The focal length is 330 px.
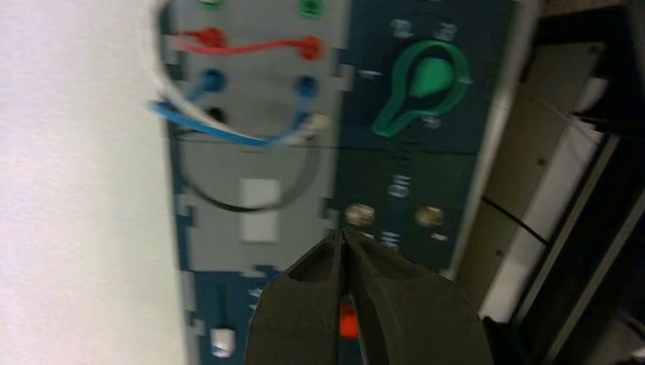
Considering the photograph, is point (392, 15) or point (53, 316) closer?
point (392, 15)

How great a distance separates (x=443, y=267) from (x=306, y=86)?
181mm

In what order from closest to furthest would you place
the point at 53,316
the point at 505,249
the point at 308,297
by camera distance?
1. the point at 308,297
2. the point at 53,316
3. the point at 505,249

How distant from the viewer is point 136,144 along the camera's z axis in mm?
294

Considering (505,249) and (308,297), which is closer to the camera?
(308,297)

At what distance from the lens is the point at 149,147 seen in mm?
296

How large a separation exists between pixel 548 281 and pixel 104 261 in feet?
1.592

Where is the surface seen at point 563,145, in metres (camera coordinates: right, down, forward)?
(0.314, -0.050, 0.425)

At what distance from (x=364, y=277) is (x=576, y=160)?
1.547 feet

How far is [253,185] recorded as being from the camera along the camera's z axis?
23.0 centimetres

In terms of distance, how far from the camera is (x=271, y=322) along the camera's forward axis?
0.071 meters

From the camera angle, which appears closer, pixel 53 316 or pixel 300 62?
pixel 300 62

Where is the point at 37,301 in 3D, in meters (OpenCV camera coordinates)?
(-0.298, 0.124, 0.342)

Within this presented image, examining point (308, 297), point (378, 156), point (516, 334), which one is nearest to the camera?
point (308, 297)

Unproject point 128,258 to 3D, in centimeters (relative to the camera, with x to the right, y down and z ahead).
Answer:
(-19.7, 7.6, 33.4)

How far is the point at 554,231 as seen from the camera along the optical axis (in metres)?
0.376

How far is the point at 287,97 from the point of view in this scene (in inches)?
8.25

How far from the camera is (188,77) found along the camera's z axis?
199 millimetres

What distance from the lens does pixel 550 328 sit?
1.208 ft

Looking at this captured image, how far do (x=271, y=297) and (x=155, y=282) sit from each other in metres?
0.324

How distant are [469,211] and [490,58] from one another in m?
0.112

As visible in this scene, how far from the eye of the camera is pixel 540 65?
1.474 feet

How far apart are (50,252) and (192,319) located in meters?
0.181
